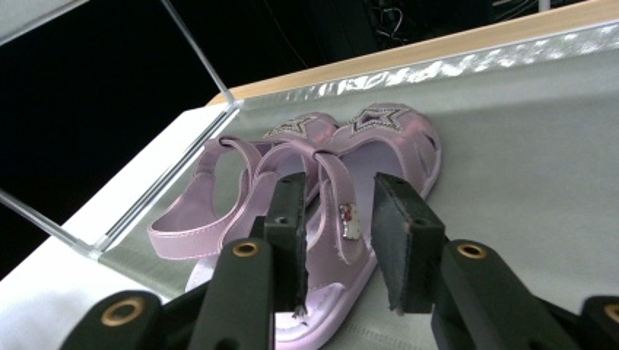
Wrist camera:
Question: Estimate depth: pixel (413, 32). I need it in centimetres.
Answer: 130.0 cm.

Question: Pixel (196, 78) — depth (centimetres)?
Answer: 120.5 cm.

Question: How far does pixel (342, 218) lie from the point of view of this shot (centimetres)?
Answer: 13.4 cm.

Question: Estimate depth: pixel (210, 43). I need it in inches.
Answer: 49.3 in.

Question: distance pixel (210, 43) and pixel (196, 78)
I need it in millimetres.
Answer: 166 mm.

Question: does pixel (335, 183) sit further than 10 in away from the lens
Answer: Nope.

